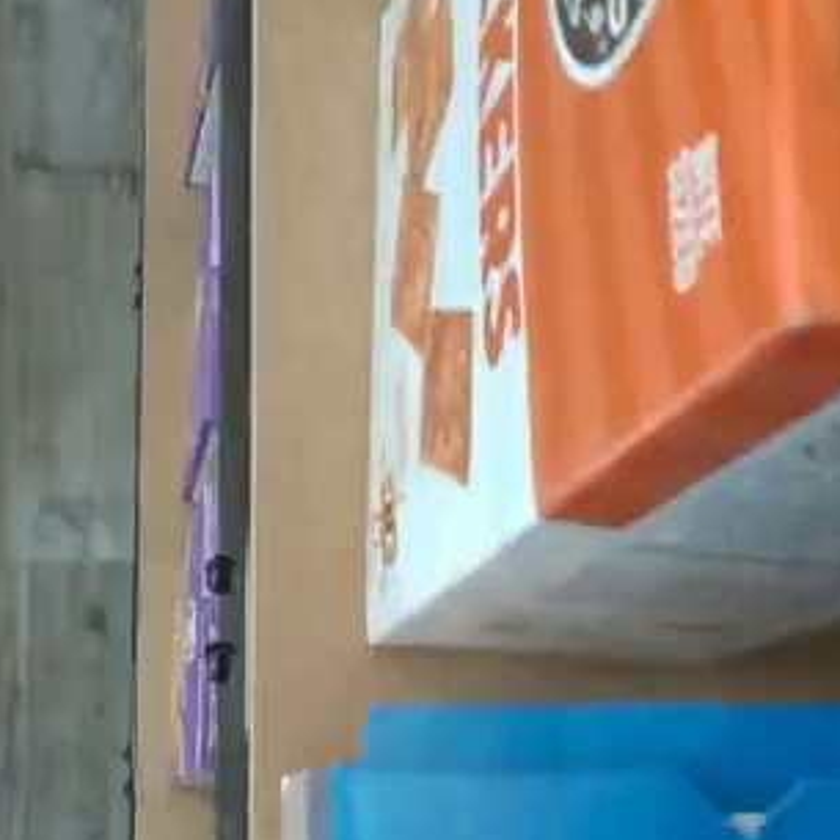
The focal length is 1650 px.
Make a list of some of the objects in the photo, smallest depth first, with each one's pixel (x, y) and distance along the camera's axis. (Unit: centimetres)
purple package: [196, 695]; 78.9 cm
purple package: [205, 395]; 83.1 cm

